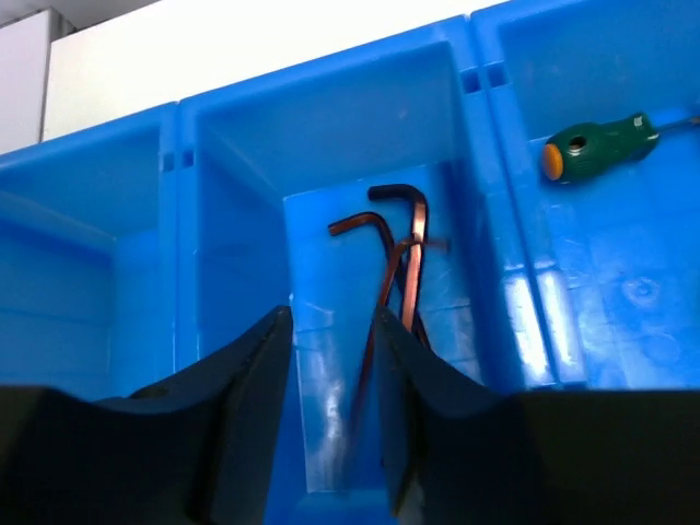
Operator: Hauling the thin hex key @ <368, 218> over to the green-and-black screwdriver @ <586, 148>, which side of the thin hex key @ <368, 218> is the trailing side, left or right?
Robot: left
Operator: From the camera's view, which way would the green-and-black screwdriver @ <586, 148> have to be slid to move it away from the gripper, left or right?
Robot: right
